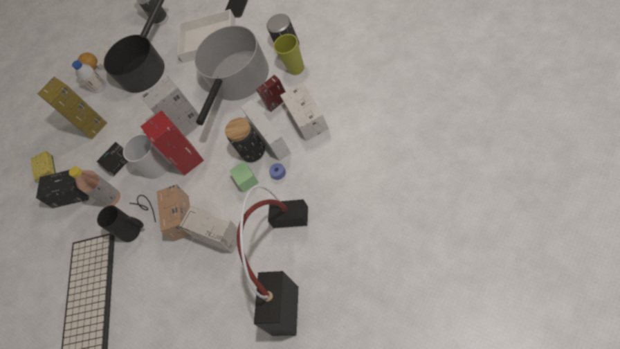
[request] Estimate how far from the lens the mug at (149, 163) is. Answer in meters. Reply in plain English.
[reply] Roughly 1.50 m from the viewpoint.
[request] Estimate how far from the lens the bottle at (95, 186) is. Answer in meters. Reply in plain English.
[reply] Estimated at 1.47 m.
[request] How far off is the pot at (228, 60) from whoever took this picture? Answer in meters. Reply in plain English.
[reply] 1.71 m, roughly.
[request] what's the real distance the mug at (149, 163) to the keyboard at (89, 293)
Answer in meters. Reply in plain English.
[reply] About 0.38 m apart.
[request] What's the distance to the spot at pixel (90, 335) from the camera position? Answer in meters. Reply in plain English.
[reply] I'd say 1.36 m.
